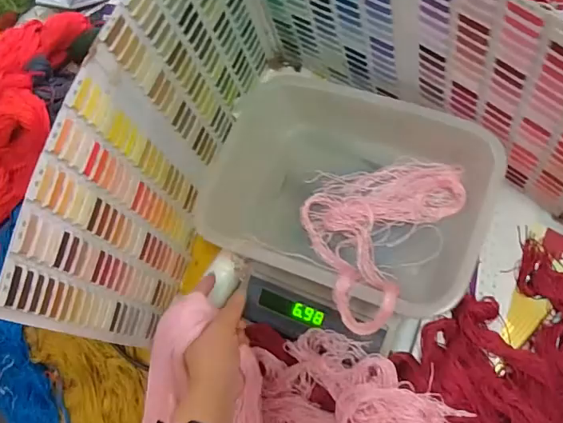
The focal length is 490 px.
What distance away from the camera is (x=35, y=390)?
0.567 meters

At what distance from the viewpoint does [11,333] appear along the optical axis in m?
0.567

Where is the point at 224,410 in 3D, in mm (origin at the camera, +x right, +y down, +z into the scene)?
(-51, 166, 393)

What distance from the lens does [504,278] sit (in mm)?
511

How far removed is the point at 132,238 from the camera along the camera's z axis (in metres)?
0.490

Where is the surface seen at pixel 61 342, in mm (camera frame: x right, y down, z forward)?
(-280, 151, 559)

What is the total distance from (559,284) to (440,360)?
0.552ft

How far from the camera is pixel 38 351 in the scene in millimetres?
566

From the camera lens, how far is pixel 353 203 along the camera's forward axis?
523 millimetres

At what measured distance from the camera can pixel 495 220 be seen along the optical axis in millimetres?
536

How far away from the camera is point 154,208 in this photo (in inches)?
20.45

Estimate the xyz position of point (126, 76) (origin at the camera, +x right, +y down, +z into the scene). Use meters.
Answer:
(-0.144, -0.128, 0.429)

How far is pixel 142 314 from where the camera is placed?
534 mm
